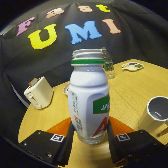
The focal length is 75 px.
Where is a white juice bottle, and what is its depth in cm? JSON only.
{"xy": [89, 98], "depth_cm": 7.4}
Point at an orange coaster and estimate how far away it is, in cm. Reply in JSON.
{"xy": [121, 127], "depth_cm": 8.9}
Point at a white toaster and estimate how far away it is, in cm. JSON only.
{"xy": [39, 93], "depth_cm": 35.2}
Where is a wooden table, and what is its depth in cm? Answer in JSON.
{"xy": [141, 84], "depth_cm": 32.5}
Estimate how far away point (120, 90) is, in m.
0.338
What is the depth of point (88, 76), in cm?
7.5
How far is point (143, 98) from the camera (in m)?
0.241
